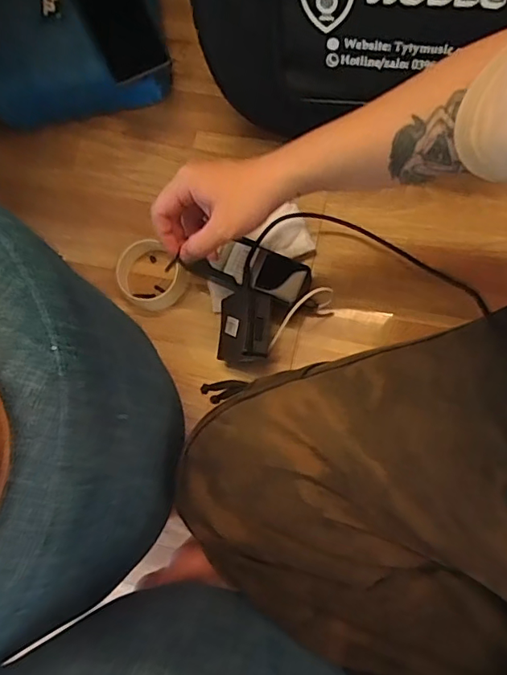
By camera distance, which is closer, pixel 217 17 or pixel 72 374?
pixel 72 374

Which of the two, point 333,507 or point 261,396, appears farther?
point 261,396

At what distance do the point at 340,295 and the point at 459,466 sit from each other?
12.10 inches

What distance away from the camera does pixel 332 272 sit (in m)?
0.646

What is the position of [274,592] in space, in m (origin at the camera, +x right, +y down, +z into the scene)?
(0.018, 0.209, 0.393)

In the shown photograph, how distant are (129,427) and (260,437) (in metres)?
0.096

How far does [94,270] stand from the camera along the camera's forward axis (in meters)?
0.685

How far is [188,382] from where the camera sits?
0.641 m

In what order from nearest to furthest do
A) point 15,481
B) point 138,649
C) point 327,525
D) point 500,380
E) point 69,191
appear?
point 15,481 → point 138,649 → point 327,525 → point 500,380 → point 69,191

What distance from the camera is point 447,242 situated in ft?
2.082

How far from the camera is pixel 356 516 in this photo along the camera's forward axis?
366mm

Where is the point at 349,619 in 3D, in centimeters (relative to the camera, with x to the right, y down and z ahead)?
(7.9, 23.3, 39.1)

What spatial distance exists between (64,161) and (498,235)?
581 mm

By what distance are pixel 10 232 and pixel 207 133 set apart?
0.451 metres

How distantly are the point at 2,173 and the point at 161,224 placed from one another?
37.3 centimetres

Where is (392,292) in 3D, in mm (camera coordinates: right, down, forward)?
(175, -55, 633)

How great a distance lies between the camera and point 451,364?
1.362 ft

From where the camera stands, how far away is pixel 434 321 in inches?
24.02

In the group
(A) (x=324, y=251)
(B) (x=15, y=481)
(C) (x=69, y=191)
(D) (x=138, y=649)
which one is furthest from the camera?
(C) (x=69, y=191)

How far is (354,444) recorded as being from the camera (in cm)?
38.0

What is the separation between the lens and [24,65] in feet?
2.155

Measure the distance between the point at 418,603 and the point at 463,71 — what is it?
1.357ft

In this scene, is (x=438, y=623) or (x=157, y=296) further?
(x=157, y=296)
